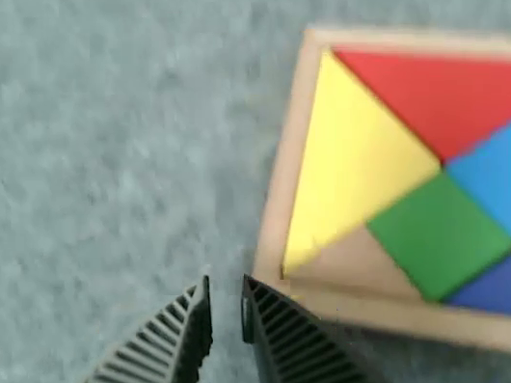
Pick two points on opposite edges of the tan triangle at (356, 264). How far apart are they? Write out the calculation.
Actual size ~ 2.0 cm
Endpoints: (353, 287), (363, 227)
Size in pixels = sqrt((363 - 353)**2 + (287 - 227)**2) = 61 px
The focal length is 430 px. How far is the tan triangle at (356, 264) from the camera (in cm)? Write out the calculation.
Distance = focal length * actual size / size in pixels = 430 * 2.0 / 61 = 14.1 cm
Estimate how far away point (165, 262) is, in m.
0.157
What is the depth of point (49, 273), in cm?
16.3
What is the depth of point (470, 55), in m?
0.155
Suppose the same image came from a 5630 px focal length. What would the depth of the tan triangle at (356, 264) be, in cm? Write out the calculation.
Distance = focal length * actual size / size in pixels = 5630 * 2.0 / 61 = 184.6 cm
